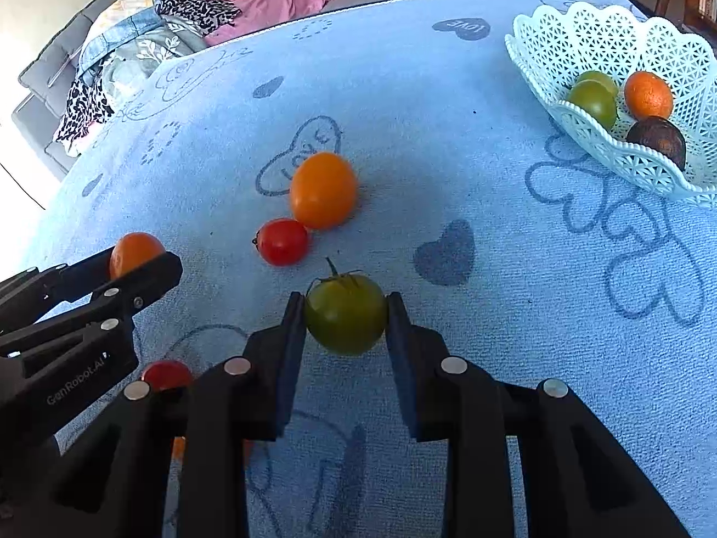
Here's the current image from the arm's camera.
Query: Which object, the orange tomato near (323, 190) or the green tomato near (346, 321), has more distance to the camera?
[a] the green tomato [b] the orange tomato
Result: b
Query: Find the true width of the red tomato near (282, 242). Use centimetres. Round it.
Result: 3 cm
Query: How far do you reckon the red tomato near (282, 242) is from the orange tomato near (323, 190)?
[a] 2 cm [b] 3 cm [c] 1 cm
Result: b
